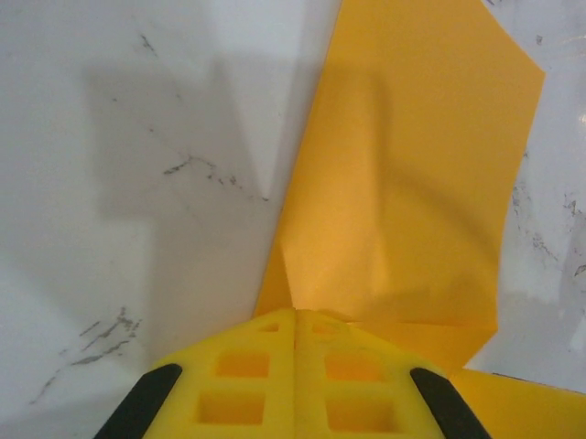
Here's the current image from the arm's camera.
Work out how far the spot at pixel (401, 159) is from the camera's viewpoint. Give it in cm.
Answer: The spot at pixel (401, 159) sits about 10.3 cm away.
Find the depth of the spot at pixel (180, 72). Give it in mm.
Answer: About 68 mm from the camera.
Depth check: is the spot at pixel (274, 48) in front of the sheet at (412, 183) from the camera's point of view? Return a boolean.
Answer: True
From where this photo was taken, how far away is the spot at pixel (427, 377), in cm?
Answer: It's 6.0 cm away.
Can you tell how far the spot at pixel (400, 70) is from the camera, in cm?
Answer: 9.6 cm.
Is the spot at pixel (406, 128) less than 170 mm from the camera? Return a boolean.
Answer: True
